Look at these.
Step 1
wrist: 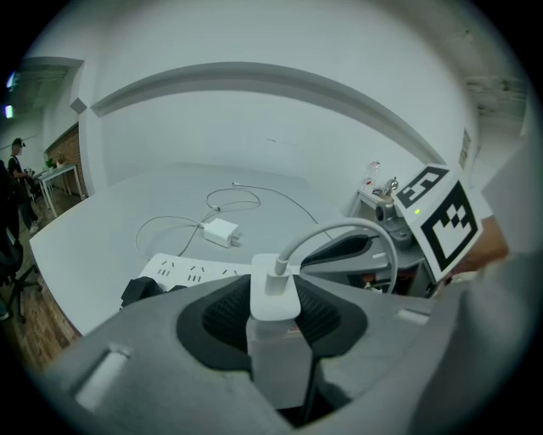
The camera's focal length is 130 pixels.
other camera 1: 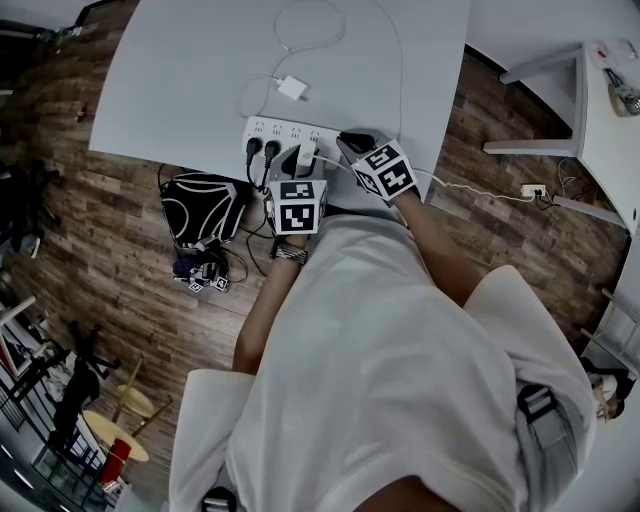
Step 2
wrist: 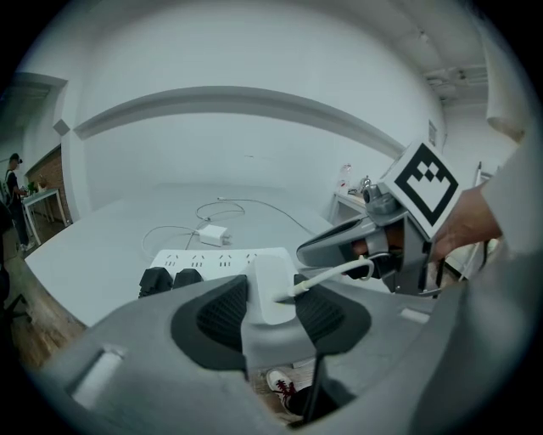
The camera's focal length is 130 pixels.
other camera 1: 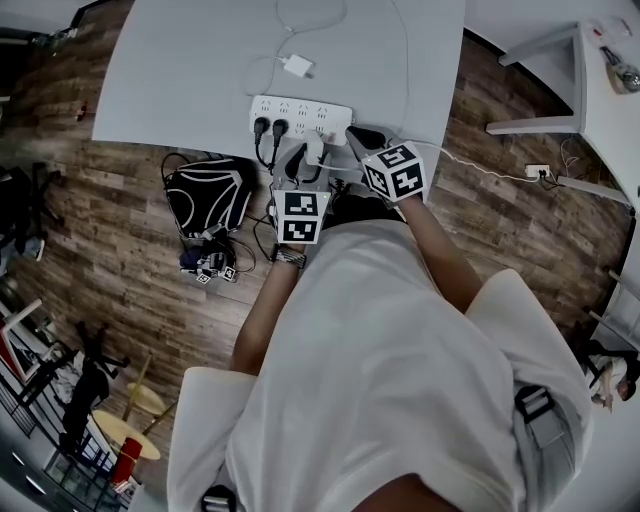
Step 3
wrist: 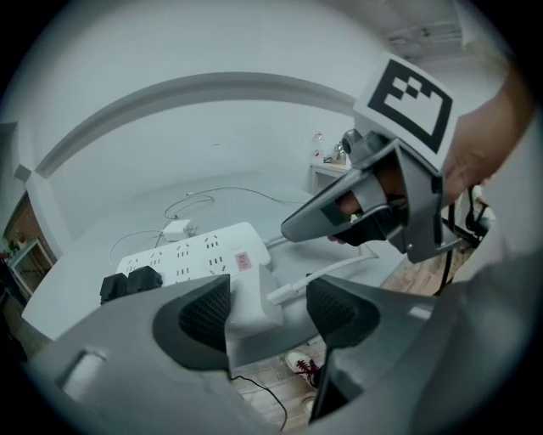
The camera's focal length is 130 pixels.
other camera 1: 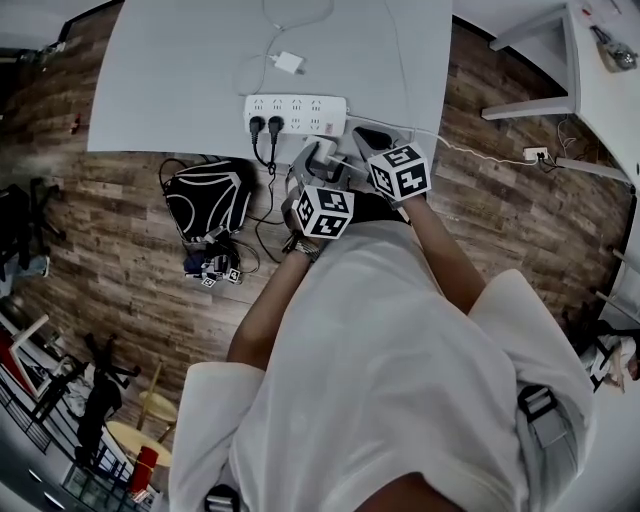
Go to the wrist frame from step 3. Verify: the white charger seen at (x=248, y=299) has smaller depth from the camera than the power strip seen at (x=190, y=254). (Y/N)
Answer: Y
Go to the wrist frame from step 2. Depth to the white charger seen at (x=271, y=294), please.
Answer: 0.097 metres from the camera.
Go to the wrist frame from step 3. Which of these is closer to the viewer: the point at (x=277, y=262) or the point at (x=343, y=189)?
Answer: The point at (x=343, y=189) sits closer.
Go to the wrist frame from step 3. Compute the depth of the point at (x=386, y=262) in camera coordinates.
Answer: Somewhere near 0.155 metres.
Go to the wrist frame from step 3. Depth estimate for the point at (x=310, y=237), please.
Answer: Around 0.120 metres.
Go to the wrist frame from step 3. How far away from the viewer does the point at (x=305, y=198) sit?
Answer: 0.394 metres from the camera.
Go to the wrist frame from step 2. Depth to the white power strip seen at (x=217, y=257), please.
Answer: Roughly 0.187 metres from the viewpoint.
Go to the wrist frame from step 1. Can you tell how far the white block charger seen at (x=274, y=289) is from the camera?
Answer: 0.090 metres, roughly.
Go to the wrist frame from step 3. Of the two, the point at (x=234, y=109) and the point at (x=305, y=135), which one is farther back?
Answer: The point at (x=305, y=135) sits farther back.
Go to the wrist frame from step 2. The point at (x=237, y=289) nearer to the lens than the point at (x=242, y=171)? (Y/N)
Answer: Y
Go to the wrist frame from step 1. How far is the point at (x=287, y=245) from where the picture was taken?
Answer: Close to 0.269 metres.
